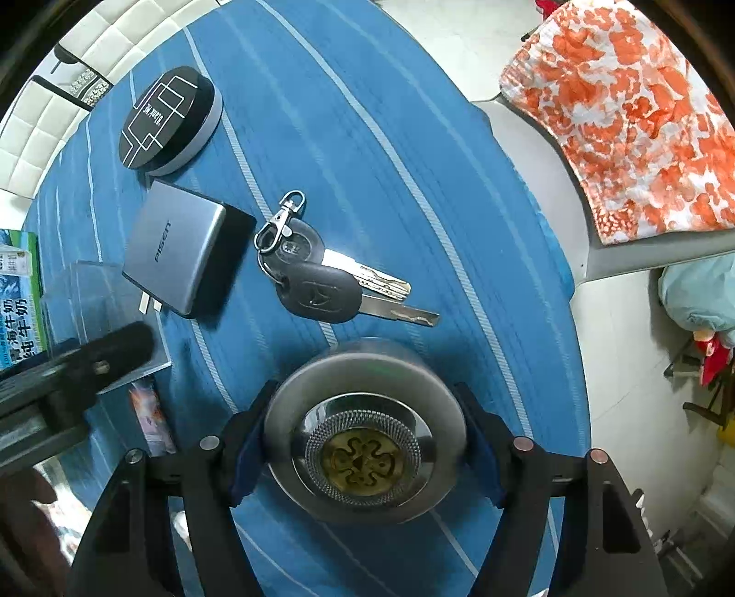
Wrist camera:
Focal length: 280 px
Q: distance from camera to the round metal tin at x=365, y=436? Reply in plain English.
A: The camera is 75 mm from the round metal tin at x=365, y=436.
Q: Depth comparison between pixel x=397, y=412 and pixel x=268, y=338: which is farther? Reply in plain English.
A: Pixel x=268, y=338 is further away.
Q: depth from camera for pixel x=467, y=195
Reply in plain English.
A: Roughly 121 mm.
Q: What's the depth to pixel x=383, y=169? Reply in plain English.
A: Roughly 123 mm.
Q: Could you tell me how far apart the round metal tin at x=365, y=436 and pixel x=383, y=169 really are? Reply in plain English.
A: Just about 114 mm.
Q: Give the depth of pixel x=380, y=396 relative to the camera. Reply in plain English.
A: Roughly 77 mm from the viewpoint.
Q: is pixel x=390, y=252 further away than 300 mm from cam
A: no
